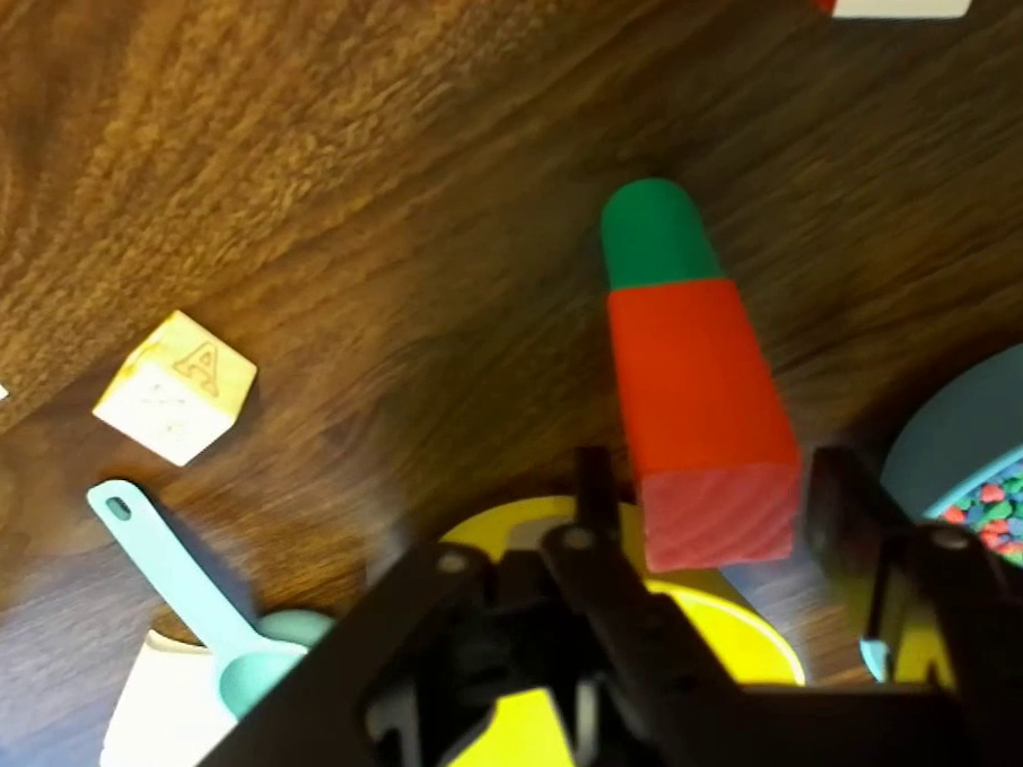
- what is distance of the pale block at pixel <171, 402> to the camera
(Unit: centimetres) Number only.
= 25
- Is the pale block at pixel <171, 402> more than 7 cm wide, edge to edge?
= No.
